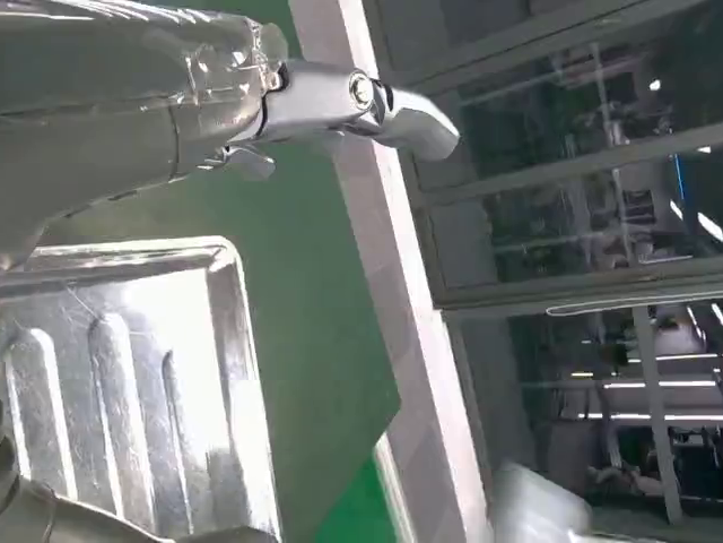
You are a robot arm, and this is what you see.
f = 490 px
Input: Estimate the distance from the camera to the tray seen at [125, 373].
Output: 0.273 meters
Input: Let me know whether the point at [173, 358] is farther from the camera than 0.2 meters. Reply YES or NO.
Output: YES
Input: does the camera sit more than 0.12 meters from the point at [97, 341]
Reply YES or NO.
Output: YES
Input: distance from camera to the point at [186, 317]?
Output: 0.314 meters
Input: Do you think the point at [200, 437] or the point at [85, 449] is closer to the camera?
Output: the point at [85, 449]
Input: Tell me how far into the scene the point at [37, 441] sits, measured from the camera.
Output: 0.226 meters
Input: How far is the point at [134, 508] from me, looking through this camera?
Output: 0.262 meters
